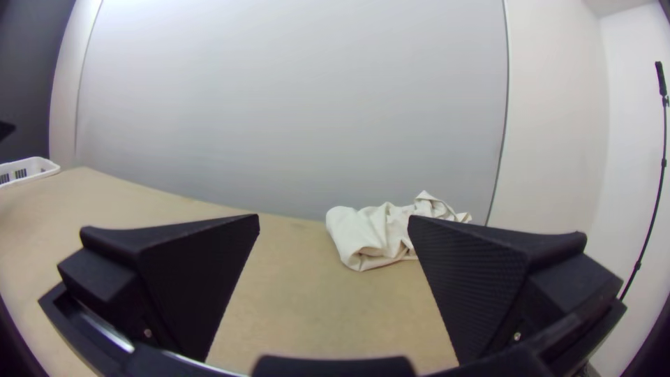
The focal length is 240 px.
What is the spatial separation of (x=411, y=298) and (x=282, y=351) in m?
0.199

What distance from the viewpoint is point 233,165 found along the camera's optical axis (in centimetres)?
66.6

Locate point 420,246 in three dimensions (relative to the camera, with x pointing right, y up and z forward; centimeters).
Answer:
(3.6, -3.7, 9.3)

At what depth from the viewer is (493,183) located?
2.236 ft

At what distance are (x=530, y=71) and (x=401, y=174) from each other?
2.135ft

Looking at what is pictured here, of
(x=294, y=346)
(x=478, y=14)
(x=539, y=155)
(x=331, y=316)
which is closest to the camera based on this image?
(x=294, y=346)

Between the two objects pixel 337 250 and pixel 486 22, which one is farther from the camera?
pixel 486 22

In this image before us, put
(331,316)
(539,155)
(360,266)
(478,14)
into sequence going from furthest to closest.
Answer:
(539,155)
(478,14)
(360,266)
(331,316)

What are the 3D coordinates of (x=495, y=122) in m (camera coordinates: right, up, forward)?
(0.526, 0.124, 0.656)

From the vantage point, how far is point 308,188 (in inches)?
26.52

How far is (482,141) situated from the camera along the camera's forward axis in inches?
26.14

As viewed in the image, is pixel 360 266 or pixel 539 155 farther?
pixel 539 155

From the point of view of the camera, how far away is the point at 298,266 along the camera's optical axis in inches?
13.97

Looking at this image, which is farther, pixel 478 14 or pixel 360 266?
pixel 478 14

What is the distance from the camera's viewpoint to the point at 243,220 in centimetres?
8.8

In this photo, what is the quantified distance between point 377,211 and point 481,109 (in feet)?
1.628

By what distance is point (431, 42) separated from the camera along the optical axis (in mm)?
625

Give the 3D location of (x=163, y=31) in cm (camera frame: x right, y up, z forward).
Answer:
(-62.4, 46.9, 60.8)

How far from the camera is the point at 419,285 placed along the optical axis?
0.326 meters

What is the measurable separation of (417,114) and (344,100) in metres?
0.211

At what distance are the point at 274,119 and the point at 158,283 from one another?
0.640 meters

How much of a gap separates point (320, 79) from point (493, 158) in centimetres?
60.4

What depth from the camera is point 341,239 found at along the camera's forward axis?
398 mm
